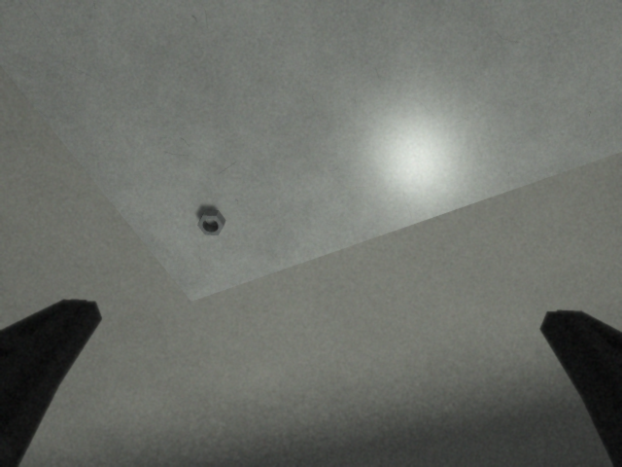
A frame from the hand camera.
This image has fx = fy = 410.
camera-to-nut at [209, 228] distance (inches) ... 9
camera-to-spot at [588, 452] distance (inches) ... 14
camera-to-spot at [93, 194] distance (inches) ... 9
camera-to-spot at [209, 364] distance (inches) ... 12
camera-to-spot at [205, 197] distance (inches) ... 9
